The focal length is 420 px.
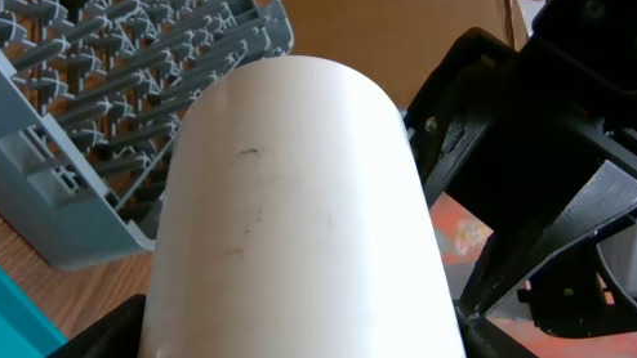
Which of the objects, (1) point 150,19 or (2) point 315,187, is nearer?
(2) point 315,187

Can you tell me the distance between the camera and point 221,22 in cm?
60.0

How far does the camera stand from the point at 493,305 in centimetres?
14.3

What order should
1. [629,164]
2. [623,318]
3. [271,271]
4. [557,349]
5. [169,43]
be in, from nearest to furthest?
[271,271] < [629,164] < [623,318] < [169,43] < [557,349]

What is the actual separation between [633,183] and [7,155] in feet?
1.15

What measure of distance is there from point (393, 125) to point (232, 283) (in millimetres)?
57

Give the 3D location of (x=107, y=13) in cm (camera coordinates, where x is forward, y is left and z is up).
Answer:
(37.9, 19.9, 15.6)

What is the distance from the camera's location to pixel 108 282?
40.0 centimetres

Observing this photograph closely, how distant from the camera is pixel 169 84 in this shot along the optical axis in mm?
504

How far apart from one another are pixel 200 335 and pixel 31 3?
0.41 meters

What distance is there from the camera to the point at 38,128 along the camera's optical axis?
27.6 centimetres

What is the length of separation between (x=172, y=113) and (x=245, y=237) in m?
0.45

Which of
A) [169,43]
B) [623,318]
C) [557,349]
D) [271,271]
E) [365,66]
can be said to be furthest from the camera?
[557,349]

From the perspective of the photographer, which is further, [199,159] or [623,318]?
[623,318]

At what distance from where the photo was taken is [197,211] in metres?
0.08

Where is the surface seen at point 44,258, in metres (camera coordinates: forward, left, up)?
(0.342, 0.232, -0.067)

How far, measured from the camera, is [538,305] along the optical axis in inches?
15.99

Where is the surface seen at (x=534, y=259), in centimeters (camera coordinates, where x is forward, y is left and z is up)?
(14.7, -7.4, -2.7)

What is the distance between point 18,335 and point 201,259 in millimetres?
339

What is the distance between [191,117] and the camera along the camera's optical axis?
10.2cm

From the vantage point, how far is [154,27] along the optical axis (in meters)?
0.49

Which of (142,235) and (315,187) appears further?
(142,235)

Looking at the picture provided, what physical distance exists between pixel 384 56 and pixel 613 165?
0.80 m
